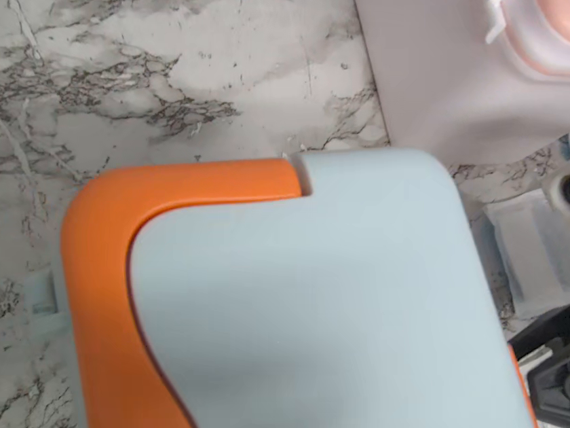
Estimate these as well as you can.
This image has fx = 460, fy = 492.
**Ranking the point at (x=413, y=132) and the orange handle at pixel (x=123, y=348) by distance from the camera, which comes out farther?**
That's the point at (x=413, y=132).

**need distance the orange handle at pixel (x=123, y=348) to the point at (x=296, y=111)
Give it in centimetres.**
~26.7 centimetres

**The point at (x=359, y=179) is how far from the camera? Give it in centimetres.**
The depth is 16.9 centimetres.

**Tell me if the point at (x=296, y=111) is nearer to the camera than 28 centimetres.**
No

